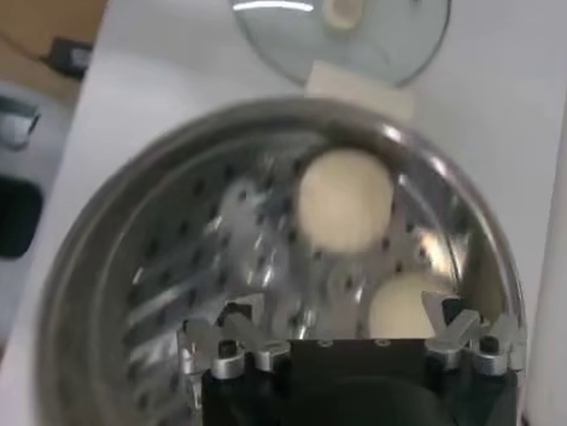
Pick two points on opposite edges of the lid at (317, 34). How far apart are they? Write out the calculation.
Physical span ≈ 25.3 cm
Endpoints: (244, 34), (443, 34)
Span in the image = 443 - 244 = 199 px
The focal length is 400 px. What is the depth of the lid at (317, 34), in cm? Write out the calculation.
Depth = focal length * physical span / span in the image = 400 * 25.3 / 199 = 50.9 cm
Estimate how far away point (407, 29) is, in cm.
50.5
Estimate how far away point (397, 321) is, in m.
0.296
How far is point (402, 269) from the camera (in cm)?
32.4
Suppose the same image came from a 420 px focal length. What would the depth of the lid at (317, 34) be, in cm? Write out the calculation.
Depth = focal length * physical span / span in the image = 420 * 25.3 / 199 = 53.4 cm
